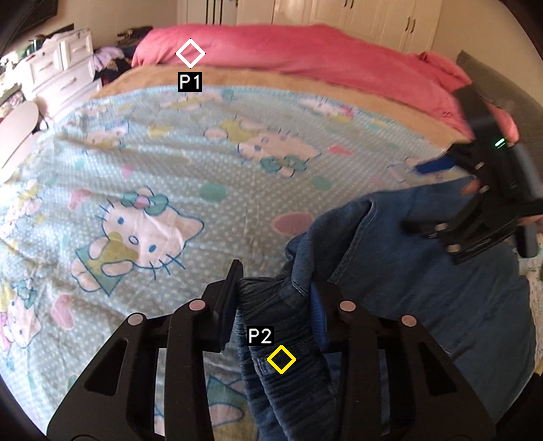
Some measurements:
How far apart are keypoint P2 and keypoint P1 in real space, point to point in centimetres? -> 67.5
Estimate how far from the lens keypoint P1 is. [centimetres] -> 42.6
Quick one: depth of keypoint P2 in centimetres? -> 9.0
